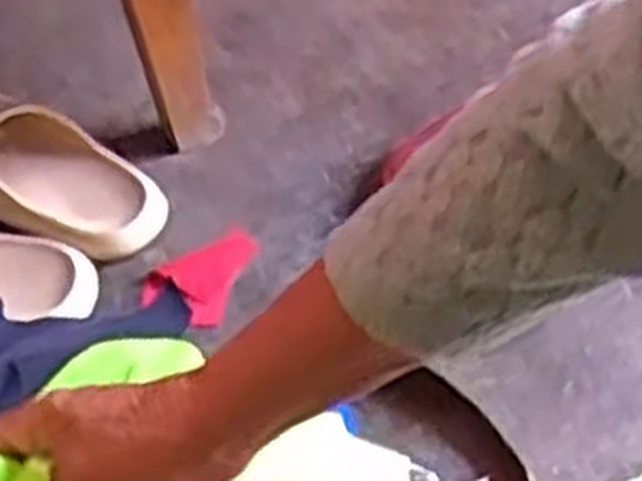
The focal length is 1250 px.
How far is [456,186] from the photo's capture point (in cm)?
45.3

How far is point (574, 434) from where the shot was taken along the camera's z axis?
82.0cm

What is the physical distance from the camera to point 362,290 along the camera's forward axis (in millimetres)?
477

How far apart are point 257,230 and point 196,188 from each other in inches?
2.39

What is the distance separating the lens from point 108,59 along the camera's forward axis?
1043mm

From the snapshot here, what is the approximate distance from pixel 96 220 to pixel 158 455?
0.438 m

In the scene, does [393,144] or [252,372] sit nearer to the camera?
[252,372]

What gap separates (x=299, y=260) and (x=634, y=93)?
0.559m

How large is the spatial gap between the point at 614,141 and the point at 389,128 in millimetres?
587

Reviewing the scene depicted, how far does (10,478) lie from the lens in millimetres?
528

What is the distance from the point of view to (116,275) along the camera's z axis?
0.918 m

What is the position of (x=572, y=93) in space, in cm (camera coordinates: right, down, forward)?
(8.4, -4.9, 41.7)

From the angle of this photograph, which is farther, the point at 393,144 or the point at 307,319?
the point at 393,144

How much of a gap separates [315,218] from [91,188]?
167mm

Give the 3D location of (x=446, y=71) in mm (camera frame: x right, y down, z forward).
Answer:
(103, -138, 1022)

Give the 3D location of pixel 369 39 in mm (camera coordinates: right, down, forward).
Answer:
(41, -166, 1039)

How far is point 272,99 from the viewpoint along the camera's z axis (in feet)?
3.370

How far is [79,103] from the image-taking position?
40.37 inches

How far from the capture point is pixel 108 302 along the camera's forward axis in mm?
916

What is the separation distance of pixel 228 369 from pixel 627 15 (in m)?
0.210
